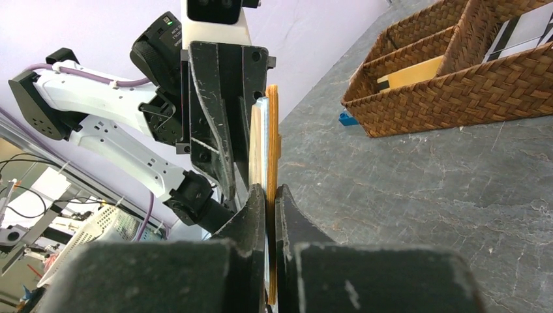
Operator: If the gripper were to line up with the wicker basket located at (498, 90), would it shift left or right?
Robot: right
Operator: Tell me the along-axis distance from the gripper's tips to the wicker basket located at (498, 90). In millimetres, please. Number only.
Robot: 143
